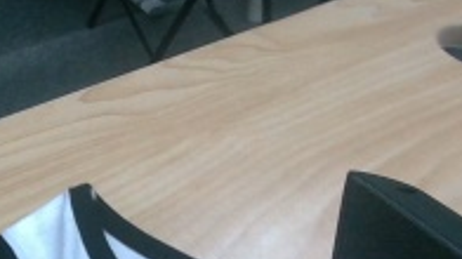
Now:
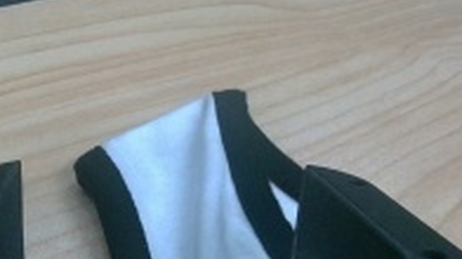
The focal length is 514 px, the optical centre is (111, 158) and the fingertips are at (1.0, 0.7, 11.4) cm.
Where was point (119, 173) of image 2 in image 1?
[13, 253]
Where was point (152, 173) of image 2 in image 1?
[36, 246]
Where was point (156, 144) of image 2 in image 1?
[37, 227]
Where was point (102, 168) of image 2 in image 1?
[3, 251]
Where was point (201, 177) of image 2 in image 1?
[62, 246]
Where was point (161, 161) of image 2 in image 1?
[40, 238]
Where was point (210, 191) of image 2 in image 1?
[67, 255]
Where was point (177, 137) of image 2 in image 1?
[50, 221]
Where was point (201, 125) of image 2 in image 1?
[62, 211]
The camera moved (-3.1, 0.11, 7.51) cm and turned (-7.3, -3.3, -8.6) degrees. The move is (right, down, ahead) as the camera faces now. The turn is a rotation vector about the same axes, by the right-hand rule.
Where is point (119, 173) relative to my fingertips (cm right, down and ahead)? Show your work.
In image 1: (13, 253)
Lens distortion: small
With the camera's turn undone = (13, 253) rotated by (7.3, 3.3, 8.6) degrees = (36, 173)
Parallax in x = 36 - 119 = -83 px
Pixels from centre = 36 - 111 = -75 px
Depth = (focal length * move right - pixels from centre * move ahead) / parallax = (514 * (-3.1) - (-75) * 7.51) / (-83) = (-1593.4 - (-563.25)) / (-83) = -1030.15 / (-83) = 12.4 cm
Right of the camera = (x - centre x) * depth / focal length = (119 - 111) * 12.4 / 514 = 0.2 cm
Down from the camera = (y - centre y) * depth / focal length = (173 - 158) * 12.4 / 514 = 0.4 cm
From the fingertips = (right, down, depth) - fingertips = (0.2, 0.4, 12.4) - (1.0, 0.7, 11.4) = (-0.8, -0.3, 1.0) cm
If I closed now, would that point be between the fingertips? maybe
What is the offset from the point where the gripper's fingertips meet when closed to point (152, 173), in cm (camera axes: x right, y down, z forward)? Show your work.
In image 1: (36, 246)
Lens distortion: small
With the camera's turn undone = (36, 246) rotated by (7.3, 3.3, 8.6) degrees = (59, 170)
Parallax in x = 59 - 152 = -93 px
Pixels from centre = 59 - 111 = -52 px
Depth = (focal length * move right - pixels from centre * move ahead) / parallax = (514 * (-3.1) - (-52) * 7.51) / (-93) = (-1593.4 - (-390.52)) / (-93) = -1202.88 / (-93) = 12.9 cm
Right of the camera = (x - centre x) * depth / focal length = (152 - 111) * 12.9 / 514 = 1.0 cm
Down from the camera = (y - centre y) * depth / focal length = (173 - 158) * 12.9 / 514 = 0.4 cm
From the fingertips = (right, down, depth) - fingertips = (1.0, 0.4, 12.9) - (1.0, 0.7, 11.4) = (0.0, -0.3, 1.5) cm
If I closed now, would that point be between the fingertips? no
